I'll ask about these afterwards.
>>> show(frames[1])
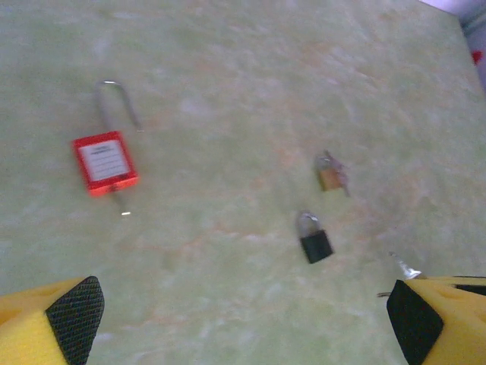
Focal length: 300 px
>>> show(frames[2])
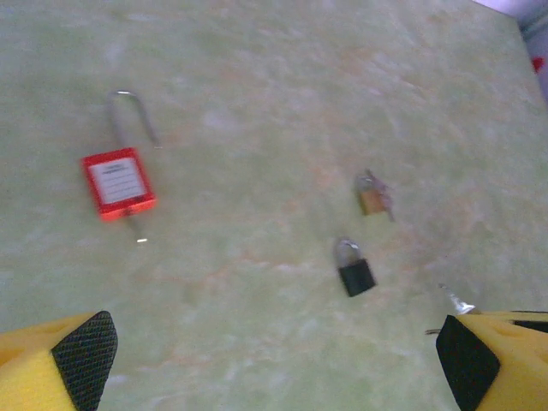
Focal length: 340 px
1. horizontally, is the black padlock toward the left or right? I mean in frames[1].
right
